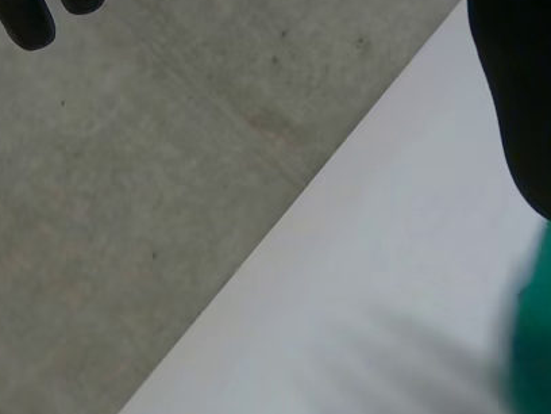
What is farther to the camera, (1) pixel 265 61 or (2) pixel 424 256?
(1) pixel 265 61

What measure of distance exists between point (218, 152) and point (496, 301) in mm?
447

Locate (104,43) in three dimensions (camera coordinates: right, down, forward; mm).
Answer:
(-217, -207, 649)

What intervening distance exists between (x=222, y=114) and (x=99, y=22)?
0.646 feet

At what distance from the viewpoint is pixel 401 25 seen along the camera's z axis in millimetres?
781

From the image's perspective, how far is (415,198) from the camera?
49.8 cm

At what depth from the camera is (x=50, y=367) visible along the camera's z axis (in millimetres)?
671

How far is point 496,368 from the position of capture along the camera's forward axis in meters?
0.309

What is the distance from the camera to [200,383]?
0.574 meters

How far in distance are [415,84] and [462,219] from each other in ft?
1.081

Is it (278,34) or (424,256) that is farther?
(278,34)

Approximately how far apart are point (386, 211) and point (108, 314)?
0.388 m

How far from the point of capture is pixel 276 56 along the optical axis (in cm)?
72.4

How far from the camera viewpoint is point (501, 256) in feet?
1.197

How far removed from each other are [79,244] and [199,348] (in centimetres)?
20.1

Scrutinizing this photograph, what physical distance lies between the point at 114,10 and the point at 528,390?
0.601 m

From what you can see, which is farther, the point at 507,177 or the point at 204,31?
the point at 204,31

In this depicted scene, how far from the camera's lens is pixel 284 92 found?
73.3 cm

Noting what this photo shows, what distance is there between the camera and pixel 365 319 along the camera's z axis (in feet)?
1.409

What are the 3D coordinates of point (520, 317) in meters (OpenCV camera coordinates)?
(0.141, 0.063, 0.320)

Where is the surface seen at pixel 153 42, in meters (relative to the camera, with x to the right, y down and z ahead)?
(-0.159, -0.214, 0.669)
